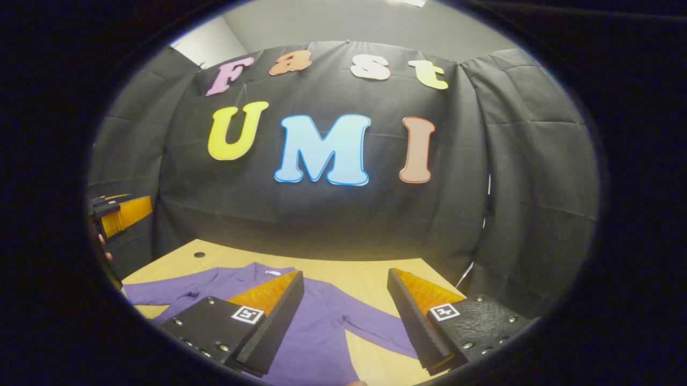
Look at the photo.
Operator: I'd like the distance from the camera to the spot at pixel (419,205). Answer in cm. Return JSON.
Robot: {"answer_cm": 43.2}
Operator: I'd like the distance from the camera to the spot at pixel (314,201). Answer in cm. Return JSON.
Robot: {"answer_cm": 40.9}
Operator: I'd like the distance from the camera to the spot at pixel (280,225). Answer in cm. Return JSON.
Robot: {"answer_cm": 41.3}
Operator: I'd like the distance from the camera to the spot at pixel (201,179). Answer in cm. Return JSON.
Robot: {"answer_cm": 34.4}
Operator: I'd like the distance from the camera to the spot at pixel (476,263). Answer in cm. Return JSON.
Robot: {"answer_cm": 39.0}
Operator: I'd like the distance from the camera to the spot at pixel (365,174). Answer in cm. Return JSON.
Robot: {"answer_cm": 39.6}
